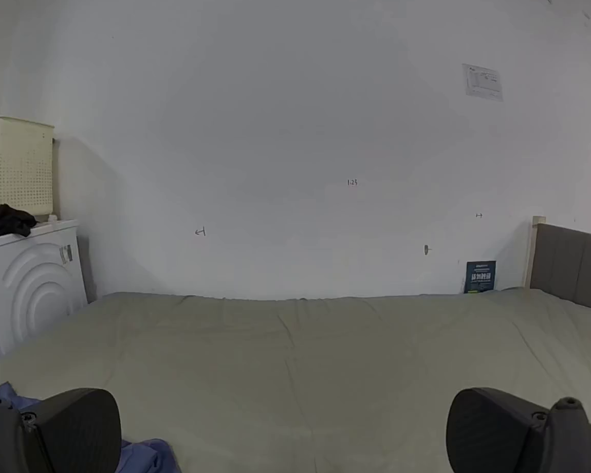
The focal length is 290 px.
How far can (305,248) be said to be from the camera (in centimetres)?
123.0

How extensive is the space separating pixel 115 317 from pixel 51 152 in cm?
96.0

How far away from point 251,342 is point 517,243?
134.1cm

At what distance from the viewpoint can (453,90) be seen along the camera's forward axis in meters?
1.122

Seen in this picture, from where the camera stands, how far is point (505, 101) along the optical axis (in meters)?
1.112

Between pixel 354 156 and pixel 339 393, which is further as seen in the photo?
pixel 354 156

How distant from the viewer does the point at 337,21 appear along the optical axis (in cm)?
108.8

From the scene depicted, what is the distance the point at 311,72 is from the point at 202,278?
102.4 centimetres

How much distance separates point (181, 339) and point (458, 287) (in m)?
1.205

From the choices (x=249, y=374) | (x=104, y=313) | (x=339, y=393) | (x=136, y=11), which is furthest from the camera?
(x=136, y=11)

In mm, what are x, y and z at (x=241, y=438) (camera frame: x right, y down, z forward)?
(-94, 358, 431)

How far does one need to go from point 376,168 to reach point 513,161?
0.733 m

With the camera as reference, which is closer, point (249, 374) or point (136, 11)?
point (249, 374)

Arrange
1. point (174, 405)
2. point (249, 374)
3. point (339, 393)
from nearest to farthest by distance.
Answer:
1. point (174, 405)
2. point (339, 393)
3. point (249, 374)

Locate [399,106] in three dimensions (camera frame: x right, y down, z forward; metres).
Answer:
(0.452, -0.563, 1.142)

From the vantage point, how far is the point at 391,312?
98.7 centimetres

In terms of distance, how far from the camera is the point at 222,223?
1222 millimetres

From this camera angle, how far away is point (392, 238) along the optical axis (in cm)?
121.9

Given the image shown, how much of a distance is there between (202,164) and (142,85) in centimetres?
52.1

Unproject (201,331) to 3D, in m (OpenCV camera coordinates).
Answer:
(-0.291, 0.295, 0.847)

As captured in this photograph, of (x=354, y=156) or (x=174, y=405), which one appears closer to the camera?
(x=174, y=405)

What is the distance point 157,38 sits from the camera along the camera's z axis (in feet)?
3.619

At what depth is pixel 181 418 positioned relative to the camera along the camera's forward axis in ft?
1.533
